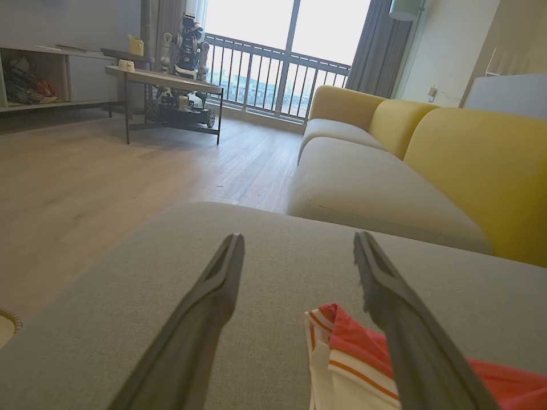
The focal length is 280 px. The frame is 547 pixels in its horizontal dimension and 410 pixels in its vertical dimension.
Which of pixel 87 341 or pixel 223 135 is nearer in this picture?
pixel 87 341

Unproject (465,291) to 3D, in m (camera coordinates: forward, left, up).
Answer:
(0.369, -0.276, -0.125)

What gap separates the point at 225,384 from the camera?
222mm

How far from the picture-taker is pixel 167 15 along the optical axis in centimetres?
326.9

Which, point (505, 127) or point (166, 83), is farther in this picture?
point (166, 83)

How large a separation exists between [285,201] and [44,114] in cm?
218.0

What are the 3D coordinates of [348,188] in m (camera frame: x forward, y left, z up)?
(0.808, -0.222, 0.048)

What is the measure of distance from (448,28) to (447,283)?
2.648 metres

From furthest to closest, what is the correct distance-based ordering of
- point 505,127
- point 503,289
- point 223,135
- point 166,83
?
point 223,135 > point 166,83 > point 505,127 > point 503,289

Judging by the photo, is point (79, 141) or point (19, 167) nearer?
point (19, 167)

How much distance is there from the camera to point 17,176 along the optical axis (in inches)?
51.84

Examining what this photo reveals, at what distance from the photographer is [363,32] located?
11.092ft

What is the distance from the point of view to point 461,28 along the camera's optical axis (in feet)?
6.345

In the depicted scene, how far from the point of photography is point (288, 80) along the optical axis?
12.822ft

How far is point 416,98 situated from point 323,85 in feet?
3.019

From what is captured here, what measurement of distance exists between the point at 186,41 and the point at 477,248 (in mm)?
2926

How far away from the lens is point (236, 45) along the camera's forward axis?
384.9 cm

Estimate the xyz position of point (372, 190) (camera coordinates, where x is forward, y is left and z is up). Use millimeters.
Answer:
(824, -300, 44)

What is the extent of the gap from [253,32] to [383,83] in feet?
6.041

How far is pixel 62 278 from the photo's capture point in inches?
31.70

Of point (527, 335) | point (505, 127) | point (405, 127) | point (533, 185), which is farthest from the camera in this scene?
point (405, 127)

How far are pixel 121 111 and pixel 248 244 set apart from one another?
118.34 inches

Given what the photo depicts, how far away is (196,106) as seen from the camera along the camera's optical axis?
10.112 feet
